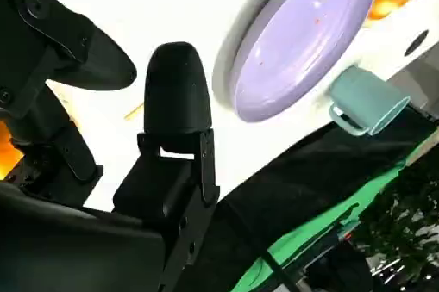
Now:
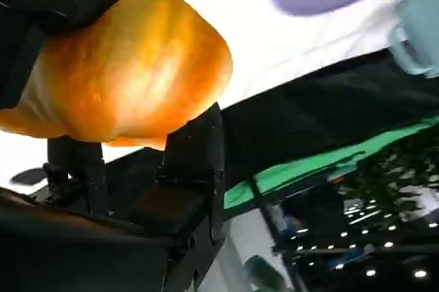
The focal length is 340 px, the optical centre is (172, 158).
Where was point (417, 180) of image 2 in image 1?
[428, 220]
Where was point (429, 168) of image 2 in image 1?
[434, 205]
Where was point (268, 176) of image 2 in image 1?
[281, 247]
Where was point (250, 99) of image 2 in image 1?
[242, 184]
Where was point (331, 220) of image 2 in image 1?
[361, 282]
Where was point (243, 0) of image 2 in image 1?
[219, 121]
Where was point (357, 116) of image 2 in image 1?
[339, 175]
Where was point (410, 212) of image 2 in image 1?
[437, 253]
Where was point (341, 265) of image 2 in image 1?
out of view
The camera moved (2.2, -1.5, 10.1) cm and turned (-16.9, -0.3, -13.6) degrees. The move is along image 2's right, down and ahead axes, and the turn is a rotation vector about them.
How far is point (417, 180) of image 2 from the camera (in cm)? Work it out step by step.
Same point in image 1: (428, 220)
Lens distortion: small
With the camera's turn undone = (428, 220) rotated by (16.9, 0.3, 13.6) degrees = (412, 177)
Parallax in x = 412 - 417 = -5 px, too small to triangulate
Depth by eye ~ 352.0 cm
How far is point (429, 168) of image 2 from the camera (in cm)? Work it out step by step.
Same point in image 1: (434, 205)
Lens distortion: too large to triangulate
Depth by eye ~ 344.8 cm
